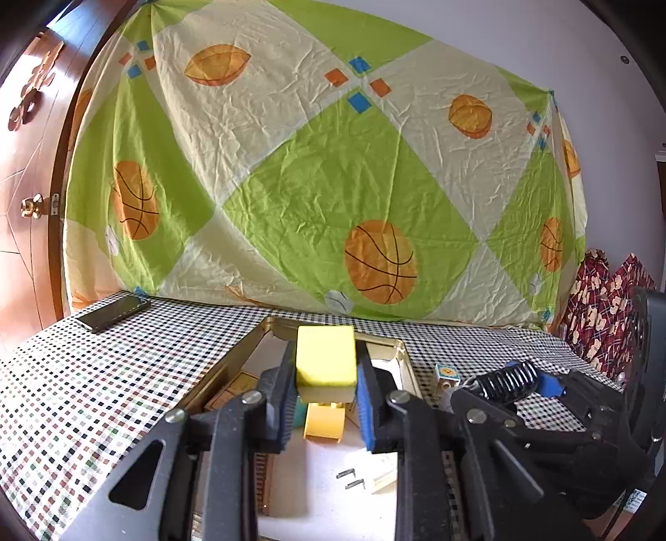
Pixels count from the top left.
Operator: Tell me how far into the scene pixel 186,183 sits, measured from the camera. (Unit: centimeters) Spell it out.
Robot: Forty-one centimetres.
Operator: Tell me how far into the scene the yellow toy brick @ 325,422 sits, measured from the camera. (Unit: centimeters) Spell it out.
Robot: Nineteen centimetres.
Operator: Tell me how far into the scene pixel 485,240 sits, measured from the camera. (Unit: centimeters) Spell it out.
Robot: Forty-nine centimetres.
Operator: Tell me how far into the scene the basketball-print sheet @ 333,187 sits, measured from the camera. (Unit: centimeters) Spell it out.
Robot: Forty-three centimetres.
Operator: Tell me how far into the scene the white plug @ 372,478 sits, measured from the camera. (Unit: centimeters) Spell it out.
Robot: Fourteen centimetres.
Operator: Tell me how far into the scene pixel 380,197 sits, measured from the camera. (Unit: centimeters) Spell it out.
Robot: Forty-four centimetres.
Operator: whats closer to the camera the yellow block @ 326,353 or the dark phone @ 112,311
Robot: The yellow block.
